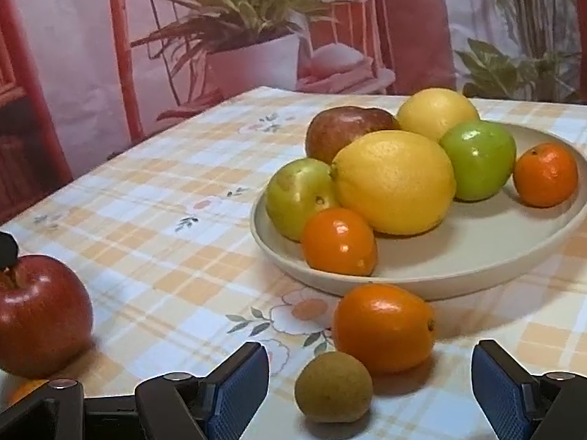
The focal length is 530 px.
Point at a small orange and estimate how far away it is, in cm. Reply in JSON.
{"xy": [544, 175], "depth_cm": 27.9}
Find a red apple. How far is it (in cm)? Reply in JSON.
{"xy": [31, 312], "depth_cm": 21.7}
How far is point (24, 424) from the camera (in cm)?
6.8
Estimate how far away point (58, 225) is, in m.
0.415
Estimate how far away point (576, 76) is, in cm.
96.1
